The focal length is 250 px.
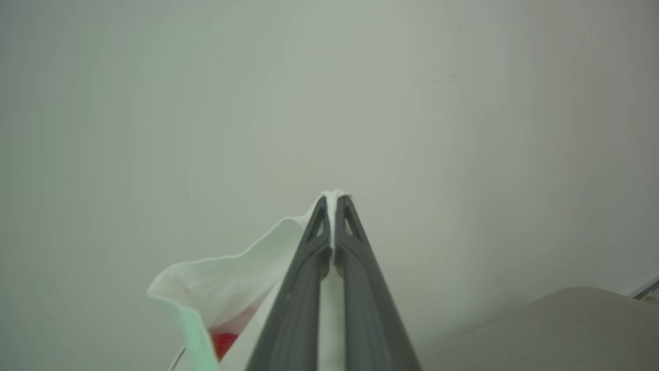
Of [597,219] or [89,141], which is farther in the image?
[597,219]

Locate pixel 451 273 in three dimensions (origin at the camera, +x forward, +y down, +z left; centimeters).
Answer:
(59.8, 18.3, -29.4)

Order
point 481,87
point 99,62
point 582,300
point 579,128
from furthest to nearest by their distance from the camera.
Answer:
point 579,128, point 481,87, point 582,300, point 99,62

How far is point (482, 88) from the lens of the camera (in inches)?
24.58

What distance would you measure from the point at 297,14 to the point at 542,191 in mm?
766

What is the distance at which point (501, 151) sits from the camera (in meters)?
0.64

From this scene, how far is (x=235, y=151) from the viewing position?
0.50 meters

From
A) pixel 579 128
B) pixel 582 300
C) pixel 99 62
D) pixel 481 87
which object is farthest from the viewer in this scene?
pixel 579 128

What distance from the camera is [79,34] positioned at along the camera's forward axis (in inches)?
16.05

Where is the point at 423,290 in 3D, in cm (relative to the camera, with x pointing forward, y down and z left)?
(57.9, 21.8, -21.8)

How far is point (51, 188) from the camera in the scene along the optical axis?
0.41 m

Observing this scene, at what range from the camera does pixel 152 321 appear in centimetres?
44.1

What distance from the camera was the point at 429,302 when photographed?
0.58 meters

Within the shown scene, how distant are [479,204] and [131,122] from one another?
76.9 centimetres

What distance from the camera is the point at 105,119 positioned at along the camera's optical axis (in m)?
0.43

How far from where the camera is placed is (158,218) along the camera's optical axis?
0.46 m

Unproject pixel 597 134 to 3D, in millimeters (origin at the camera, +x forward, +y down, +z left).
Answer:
(699, -185, -791)

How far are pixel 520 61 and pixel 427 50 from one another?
28.3cm

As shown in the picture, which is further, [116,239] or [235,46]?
[235,46]

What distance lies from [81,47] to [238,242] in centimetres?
44.1

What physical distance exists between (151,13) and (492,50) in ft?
2.56

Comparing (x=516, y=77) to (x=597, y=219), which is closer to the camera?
(x=516, y=77)

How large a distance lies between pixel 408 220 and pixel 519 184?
1.122 feet
